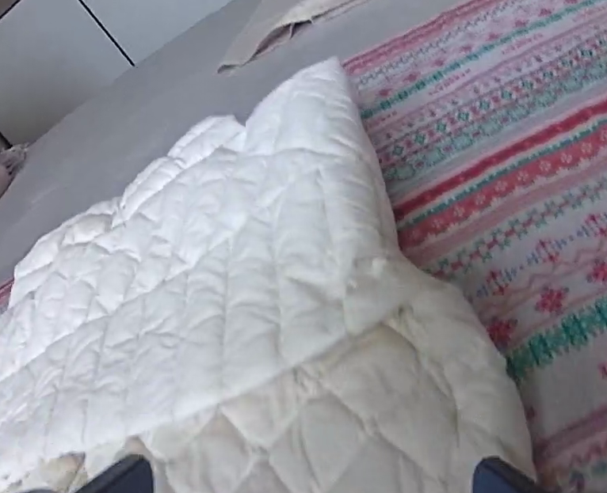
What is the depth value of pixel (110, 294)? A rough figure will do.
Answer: 15 in
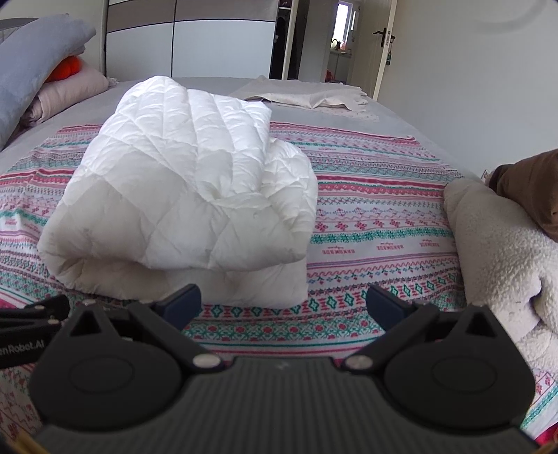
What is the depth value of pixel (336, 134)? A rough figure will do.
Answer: 25 in
